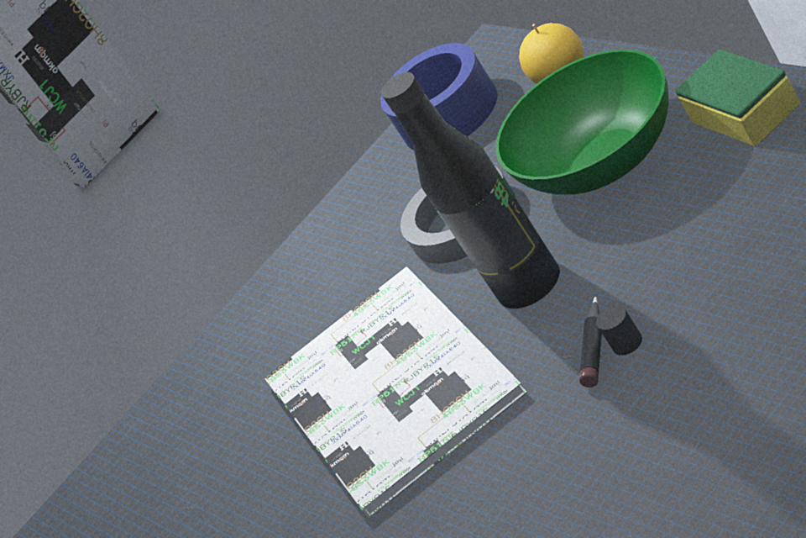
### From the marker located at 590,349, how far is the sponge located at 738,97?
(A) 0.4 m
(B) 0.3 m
B

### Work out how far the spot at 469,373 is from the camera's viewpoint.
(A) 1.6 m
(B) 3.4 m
A

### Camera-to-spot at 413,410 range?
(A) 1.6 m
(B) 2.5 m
A

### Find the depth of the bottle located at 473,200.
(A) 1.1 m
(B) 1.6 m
B

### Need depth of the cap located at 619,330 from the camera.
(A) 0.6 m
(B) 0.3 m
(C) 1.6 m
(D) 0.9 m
C

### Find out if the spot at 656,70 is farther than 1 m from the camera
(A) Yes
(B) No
A

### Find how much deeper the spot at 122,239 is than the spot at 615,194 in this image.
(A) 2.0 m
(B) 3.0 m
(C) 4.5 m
A

